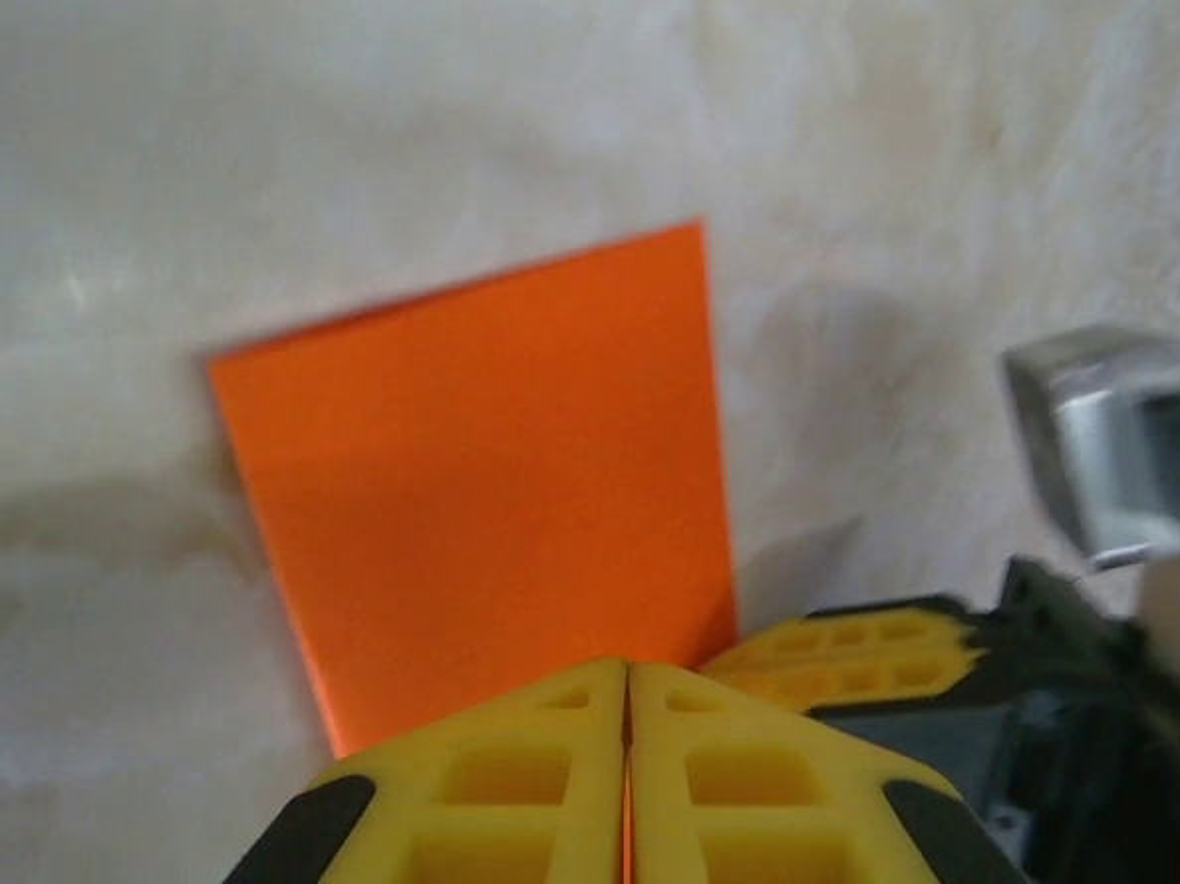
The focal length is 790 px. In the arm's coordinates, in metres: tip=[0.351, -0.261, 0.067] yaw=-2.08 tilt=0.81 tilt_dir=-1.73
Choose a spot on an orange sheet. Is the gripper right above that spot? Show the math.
Orange sheet: at (479, 465)
Going straight down, the gripper lands at: (416, 578)
Error right in the picture ≈ 0.012 m
Error up in the picture ≈ 0.017 m
Picture right, in the arm's axes = (cos(yaw), sin(yaw)) = (cos(-2.08), sin(-2.08)) = (-0.487, -0.873)
Picture up, in the arm's axes = (-sin(yaw), cos(yaw)) = (0.873, -0.487)
Move = error right · picture right + error up · picture up = 0.012 · (-0.487, -0.873) + 0.017 · (0.873, -0.487) = (0.009, -0.019) m
New position = tip + move = (0.351, -0.261) + (0.009, -0.019) = (0.360, -0.280) m
Distance to move = √(0.009² + (-0.019)²) = 0.021 m
Lined up (within 0.02 m)? 0.021 ≥ 0.02, so no
